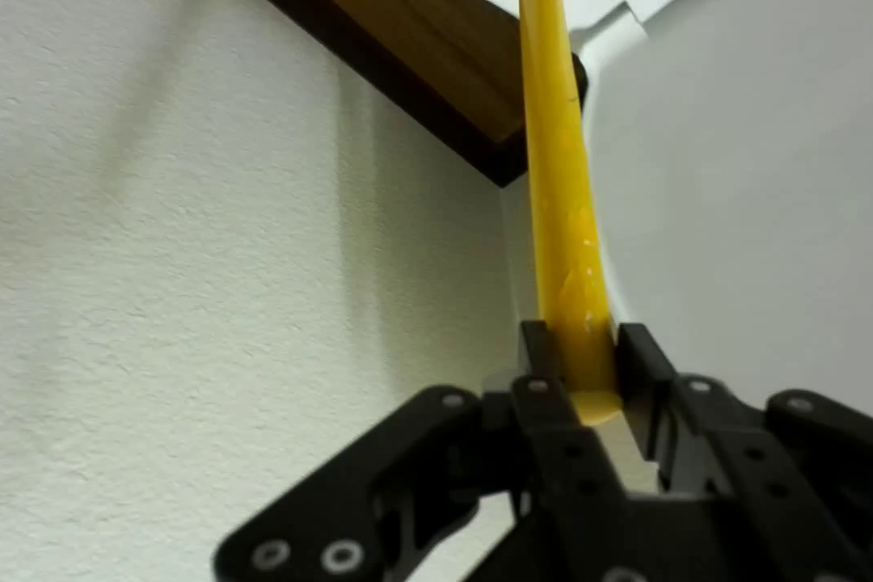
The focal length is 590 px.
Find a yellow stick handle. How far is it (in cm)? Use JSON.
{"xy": [569, 273], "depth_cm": 17.6}
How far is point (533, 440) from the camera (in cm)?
10.1
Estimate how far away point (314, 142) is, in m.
0.739
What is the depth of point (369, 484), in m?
0.095
